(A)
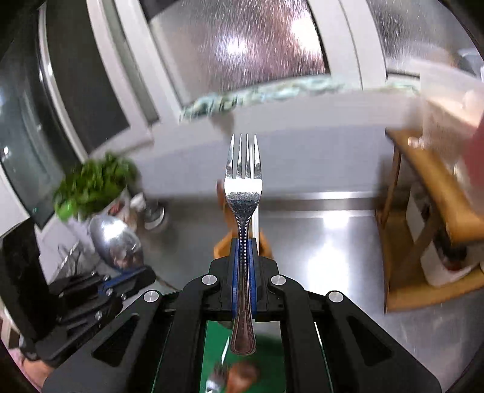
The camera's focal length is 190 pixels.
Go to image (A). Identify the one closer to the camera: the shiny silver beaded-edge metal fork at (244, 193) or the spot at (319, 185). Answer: shiny silver beaded-edge metal fork at (244, 193)
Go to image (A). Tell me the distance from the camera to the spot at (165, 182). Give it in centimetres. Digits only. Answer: 53.0
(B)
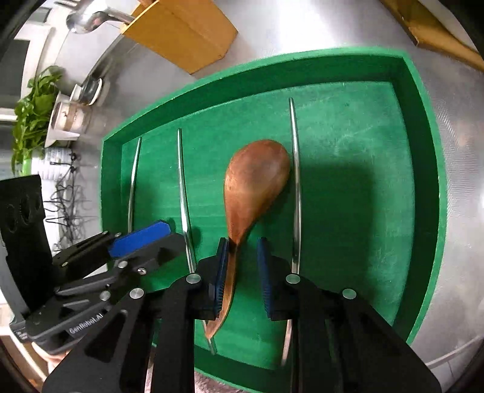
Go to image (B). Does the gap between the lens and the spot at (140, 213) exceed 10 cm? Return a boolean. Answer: true
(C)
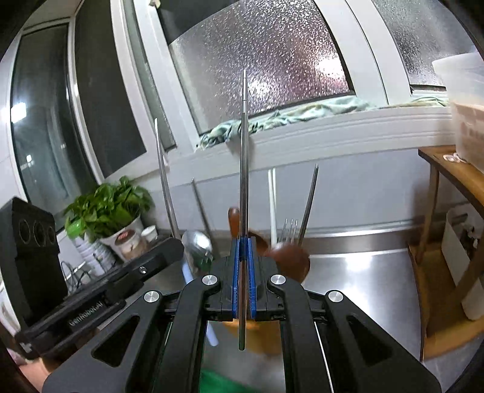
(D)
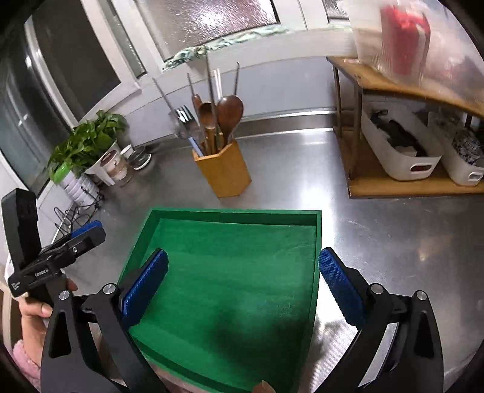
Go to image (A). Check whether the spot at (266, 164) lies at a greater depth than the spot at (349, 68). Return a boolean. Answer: true
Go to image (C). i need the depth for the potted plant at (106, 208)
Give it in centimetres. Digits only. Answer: 45.4
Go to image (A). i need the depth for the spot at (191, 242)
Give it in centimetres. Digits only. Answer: 44.5
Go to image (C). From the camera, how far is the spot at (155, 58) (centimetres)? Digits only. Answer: 30.4
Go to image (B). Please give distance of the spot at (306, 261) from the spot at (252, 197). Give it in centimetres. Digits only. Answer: 5.7
